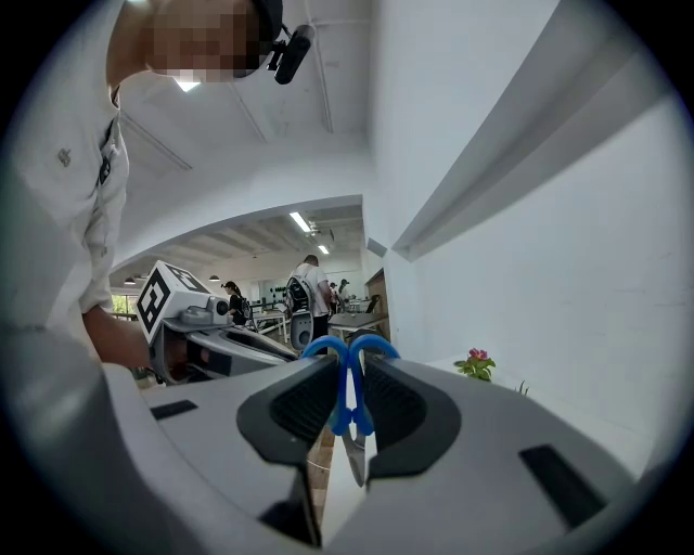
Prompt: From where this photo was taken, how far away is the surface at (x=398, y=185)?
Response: 95.4 centimetres.

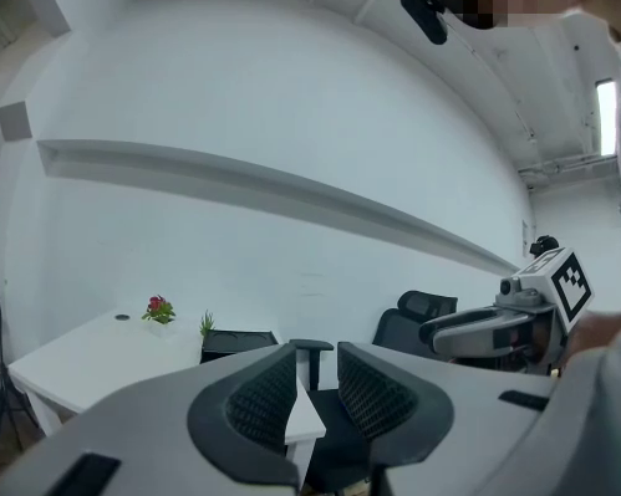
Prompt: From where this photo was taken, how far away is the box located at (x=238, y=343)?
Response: 53.8 centimetres.

